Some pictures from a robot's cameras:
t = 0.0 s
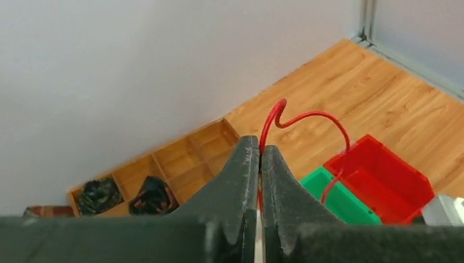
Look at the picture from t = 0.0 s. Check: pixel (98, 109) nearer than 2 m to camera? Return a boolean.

True

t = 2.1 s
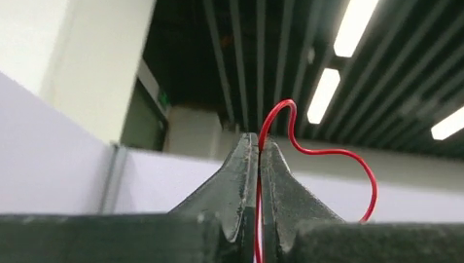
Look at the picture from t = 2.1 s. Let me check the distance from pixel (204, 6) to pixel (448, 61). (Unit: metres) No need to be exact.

1.63

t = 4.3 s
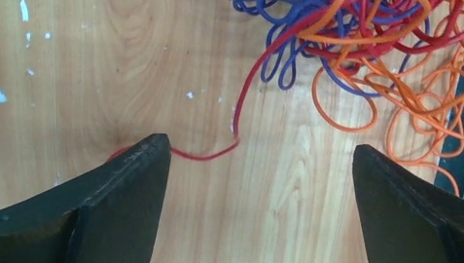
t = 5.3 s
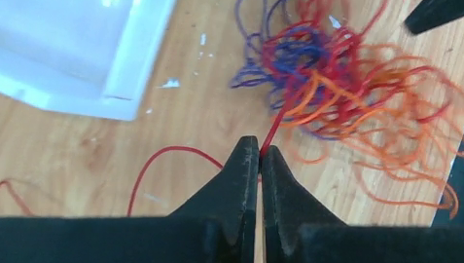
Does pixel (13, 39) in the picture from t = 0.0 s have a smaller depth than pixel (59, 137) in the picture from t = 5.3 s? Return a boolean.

False

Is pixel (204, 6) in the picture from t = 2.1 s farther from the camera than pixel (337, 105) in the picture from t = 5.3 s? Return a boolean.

True

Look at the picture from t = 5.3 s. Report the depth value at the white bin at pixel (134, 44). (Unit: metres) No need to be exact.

0.29

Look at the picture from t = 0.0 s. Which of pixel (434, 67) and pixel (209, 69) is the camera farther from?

pixel (434, 67)

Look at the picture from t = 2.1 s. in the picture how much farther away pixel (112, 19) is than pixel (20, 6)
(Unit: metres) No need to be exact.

0.27

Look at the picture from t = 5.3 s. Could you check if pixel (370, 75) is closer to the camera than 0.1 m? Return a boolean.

False

